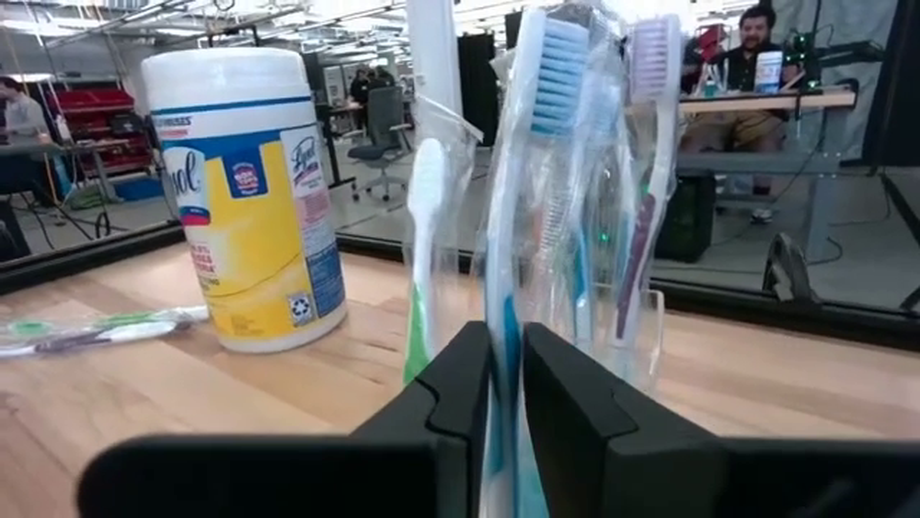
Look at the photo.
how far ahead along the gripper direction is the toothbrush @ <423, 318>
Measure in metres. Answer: 0.031 m
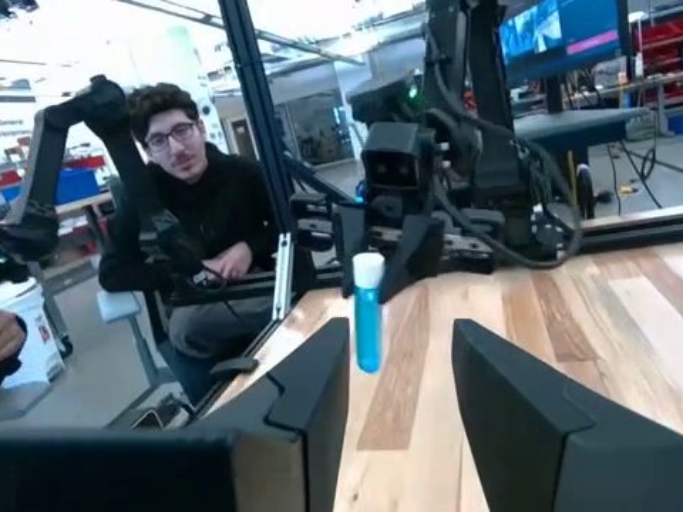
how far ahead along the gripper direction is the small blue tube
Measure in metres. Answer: 0.212 m
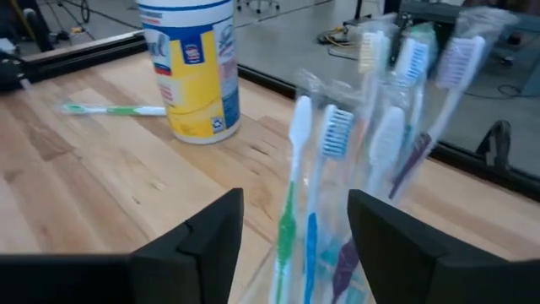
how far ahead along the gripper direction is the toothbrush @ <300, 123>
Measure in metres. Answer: 0.071 m
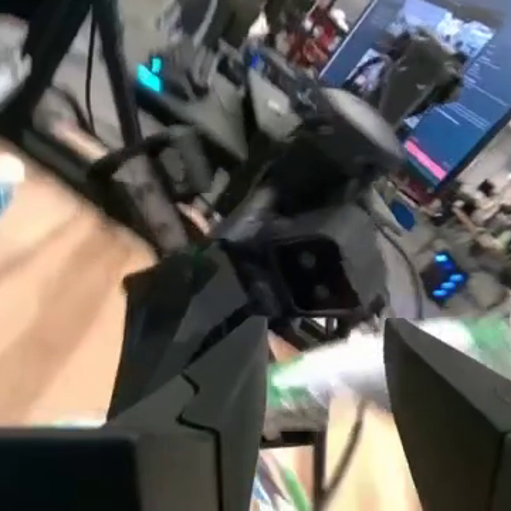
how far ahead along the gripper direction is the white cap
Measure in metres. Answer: 0.314 m
